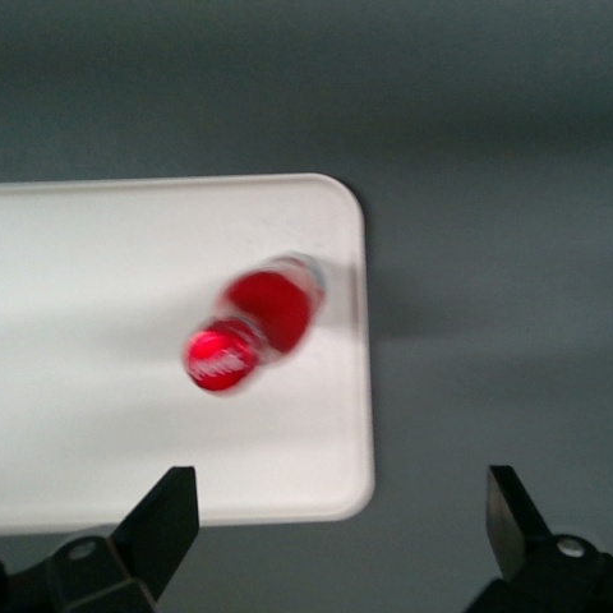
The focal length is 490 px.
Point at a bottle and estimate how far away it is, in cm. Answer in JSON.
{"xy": [263, 313], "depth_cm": 24.2}
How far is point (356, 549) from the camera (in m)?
0.405
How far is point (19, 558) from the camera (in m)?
0.398
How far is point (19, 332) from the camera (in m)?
0.365
